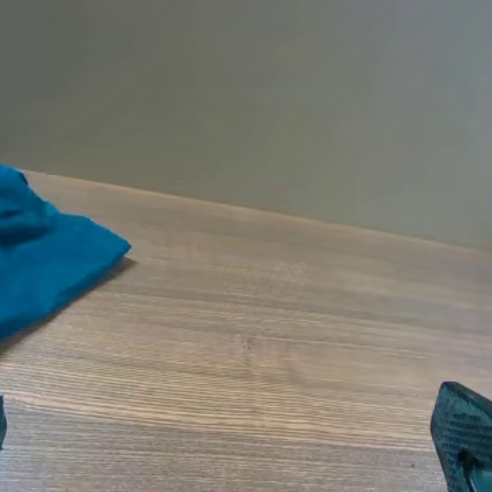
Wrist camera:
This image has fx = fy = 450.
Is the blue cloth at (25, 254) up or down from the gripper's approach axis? The gripper should go down.
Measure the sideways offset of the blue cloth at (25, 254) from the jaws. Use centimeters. About 17.7 centimeters to the left, I think.
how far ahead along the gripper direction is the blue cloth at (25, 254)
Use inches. 11.1 inches forward.
